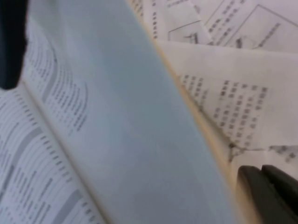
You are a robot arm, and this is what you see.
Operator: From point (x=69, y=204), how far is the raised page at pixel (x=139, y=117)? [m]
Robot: Around 0.076 m.
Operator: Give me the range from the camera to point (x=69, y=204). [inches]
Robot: Estimated at 7.6 in.
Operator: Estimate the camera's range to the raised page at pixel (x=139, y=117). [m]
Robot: Close to 0.195 m.
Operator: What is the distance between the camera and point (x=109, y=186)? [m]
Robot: 0.192 m, roughly.
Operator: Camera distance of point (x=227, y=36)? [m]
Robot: Somewhere near 0.166 m.
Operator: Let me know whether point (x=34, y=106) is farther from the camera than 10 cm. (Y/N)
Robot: Y
